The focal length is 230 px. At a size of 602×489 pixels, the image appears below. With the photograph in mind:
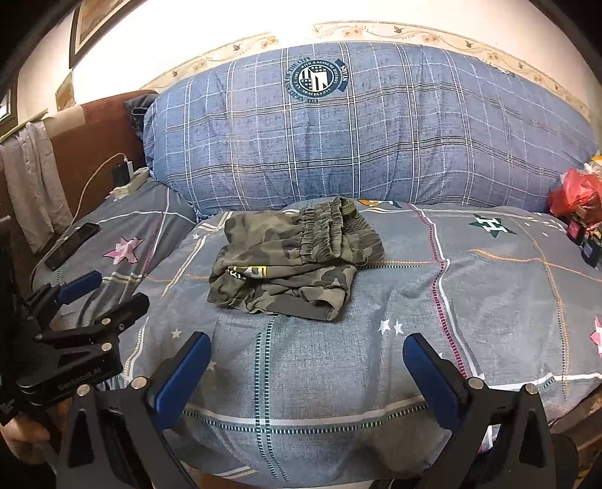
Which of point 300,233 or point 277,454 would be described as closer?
point 277,454

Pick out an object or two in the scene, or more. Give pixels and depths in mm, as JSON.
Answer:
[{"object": "pants", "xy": [294, 259], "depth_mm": 279}]

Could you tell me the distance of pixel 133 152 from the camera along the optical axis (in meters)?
0.565

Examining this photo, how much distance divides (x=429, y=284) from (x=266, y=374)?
0.731 feet

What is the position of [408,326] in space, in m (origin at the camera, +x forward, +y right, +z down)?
(0.232, 0.117, 0.071)

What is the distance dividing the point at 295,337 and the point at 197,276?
216 mm

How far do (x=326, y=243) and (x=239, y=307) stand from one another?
0.136 metres

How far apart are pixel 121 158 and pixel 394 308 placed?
0.842 m

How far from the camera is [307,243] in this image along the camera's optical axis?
0.287 meters

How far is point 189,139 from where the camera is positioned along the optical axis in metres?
0.550

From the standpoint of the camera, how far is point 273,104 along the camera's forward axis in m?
0.497

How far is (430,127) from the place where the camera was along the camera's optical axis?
1.494 feet

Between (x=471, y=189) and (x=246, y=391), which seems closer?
(x=246, y=391)

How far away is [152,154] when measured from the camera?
58.0 cm

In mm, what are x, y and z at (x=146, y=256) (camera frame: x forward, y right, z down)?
(400, -322, -12)

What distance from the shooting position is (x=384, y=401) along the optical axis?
18.0 centimetres

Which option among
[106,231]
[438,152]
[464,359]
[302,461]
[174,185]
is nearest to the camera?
[302,461]

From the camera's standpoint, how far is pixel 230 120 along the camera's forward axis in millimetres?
523
